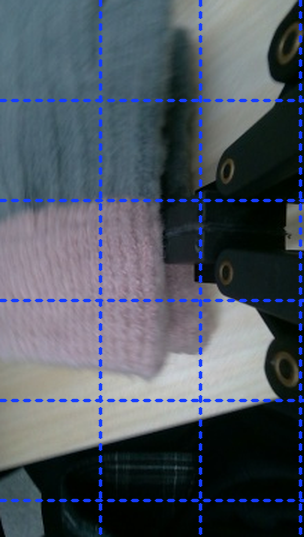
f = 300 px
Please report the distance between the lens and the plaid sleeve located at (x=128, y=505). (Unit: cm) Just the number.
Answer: 24.8
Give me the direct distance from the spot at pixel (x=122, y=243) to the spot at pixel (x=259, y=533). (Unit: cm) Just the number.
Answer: 21.8
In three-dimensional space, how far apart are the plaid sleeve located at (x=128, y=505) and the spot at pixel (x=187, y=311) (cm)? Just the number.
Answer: 24.0
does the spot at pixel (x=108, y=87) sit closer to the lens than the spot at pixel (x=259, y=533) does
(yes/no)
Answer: yes
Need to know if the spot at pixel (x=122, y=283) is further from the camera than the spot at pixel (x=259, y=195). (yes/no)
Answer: yes
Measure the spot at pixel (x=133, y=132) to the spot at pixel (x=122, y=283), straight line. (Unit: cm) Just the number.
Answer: 5.2
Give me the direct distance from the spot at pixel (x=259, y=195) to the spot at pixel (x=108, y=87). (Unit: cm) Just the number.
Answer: 7.2
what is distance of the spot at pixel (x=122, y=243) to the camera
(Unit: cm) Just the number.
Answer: 10.8
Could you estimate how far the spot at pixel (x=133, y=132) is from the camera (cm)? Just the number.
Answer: 10.3
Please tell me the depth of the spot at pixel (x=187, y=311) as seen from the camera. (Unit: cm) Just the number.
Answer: 9.8
